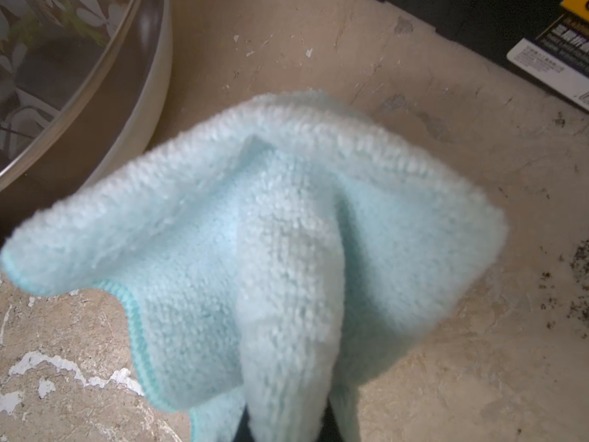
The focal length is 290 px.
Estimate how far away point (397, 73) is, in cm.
24.6
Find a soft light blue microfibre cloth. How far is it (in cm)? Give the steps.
Position in the image: (286, 242)
Edge pixels: (148, 398), (349, 109)
Size in the image = √((349 - 148)² + (398 - 109)²) = 352 px
Real size ≈ 8.3 cm
Depth = focal length · real size / size in the image = 290 · 8.3 / 352 = 6.8 cm
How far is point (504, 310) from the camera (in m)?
0.201
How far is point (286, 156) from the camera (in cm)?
6.6
